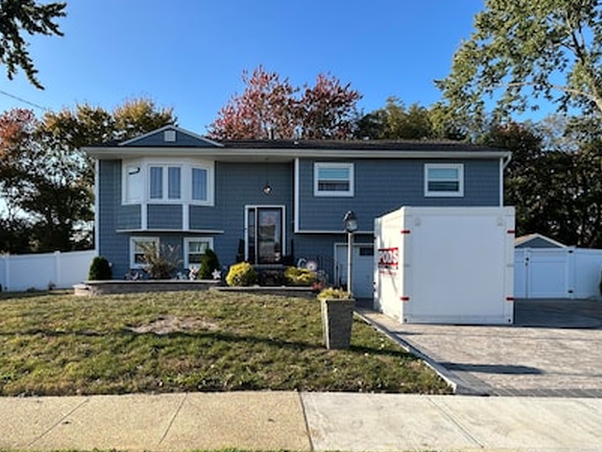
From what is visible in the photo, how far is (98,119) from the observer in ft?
82.8

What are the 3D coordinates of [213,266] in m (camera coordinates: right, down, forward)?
(-2.80, 1.32, 13.74)

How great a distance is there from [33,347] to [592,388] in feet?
24.9

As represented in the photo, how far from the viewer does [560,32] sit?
2214 centimetres

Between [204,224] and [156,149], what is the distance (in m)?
3.01

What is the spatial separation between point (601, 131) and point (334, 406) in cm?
2742

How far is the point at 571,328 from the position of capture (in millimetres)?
9901

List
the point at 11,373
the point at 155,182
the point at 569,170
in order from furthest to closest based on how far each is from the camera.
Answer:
the point at 569,170 > the point at 155,182 > the point at 11,373

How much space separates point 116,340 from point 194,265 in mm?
9186

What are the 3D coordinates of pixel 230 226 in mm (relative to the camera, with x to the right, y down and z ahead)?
(-2612, 42, 15891)

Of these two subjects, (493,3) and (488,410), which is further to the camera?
(493,3)

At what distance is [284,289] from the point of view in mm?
12091

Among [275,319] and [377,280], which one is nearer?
[275,319]

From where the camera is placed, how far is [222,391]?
501cm

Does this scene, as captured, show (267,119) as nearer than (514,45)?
No

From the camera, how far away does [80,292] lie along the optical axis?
12895 mm

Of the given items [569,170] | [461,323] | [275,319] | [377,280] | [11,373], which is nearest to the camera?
[11,373]

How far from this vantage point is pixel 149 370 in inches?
216

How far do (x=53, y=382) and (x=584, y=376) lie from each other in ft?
22.7

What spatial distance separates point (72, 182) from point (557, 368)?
25926mm

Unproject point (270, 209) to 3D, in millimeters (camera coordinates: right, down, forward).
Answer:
(-1157, -555, 16221)

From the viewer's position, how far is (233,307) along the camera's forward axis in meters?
9.12

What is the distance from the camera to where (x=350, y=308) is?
6.66 m
